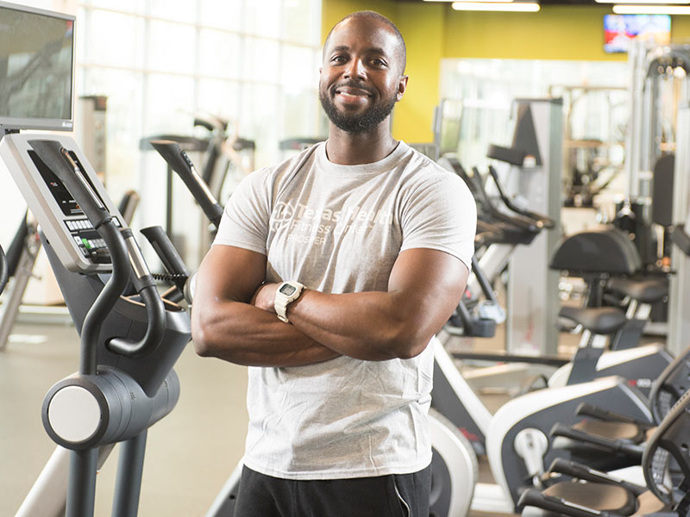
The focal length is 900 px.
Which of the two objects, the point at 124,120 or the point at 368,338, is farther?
the point at 124,120

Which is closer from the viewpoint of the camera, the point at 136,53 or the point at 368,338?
the point at 368,338

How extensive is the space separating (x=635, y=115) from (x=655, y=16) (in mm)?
8020

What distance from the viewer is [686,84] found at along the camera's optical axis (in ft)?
23.6

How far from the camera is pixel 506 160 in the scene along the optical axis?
557 cm

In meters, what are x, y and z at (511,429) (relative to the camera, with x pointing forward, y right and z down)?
(3.46, 0.64, 0.66)

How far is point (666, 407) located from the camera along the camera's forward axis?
9.76 ft

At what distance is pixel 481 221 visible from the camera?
4.95m

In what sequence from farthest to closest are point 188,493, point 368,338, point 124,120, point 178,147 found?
point 124,120, point 188,493, point 178,147, point 368,338

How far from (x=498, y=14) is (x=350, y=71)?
1363cm

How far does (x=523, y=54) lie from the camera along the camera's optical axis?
47.4 ft

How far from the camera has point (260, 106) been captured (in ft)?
39.0

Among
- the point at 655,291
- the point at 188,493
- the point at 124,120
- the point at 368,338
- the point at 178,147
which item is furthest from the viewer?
the point at 124,120

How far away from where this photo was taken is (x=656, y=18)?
1433 centimetres

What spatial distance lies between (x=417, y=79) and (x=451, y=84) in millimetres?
607

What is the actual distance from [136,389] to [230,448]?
7.54ft

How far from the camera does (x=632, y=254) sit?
4.54m

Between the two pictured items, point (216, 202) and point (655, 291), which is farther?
point (655, 291)

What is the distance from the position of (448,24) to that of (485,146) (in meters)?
2.16

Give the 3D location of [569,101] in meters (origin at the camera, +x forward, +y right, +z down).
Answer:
(11.73, 2.94, -2.06)

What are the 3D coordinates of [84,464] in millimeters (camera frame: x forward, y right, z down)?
(1955, -568, 449)

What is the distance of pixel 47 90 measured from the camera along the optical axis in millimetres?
2070

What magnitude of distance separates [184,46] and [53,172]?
8.90 meters
